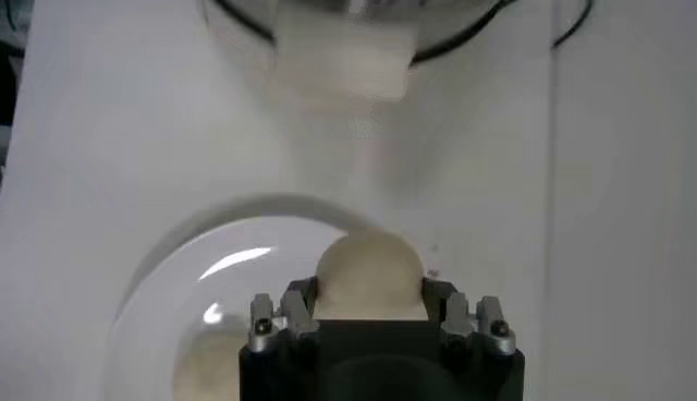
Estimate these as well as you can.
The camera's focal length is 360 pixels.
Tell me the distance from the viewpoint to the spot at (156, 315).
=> 37.7 centimeters
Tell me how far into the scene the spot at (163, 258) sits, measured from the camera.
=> 39.2 centimeters
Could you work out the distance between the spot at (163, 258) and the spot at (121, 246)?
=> 4.5 centimeters
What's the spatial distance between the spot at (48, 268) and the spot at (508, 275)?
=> 54.0 centimeters
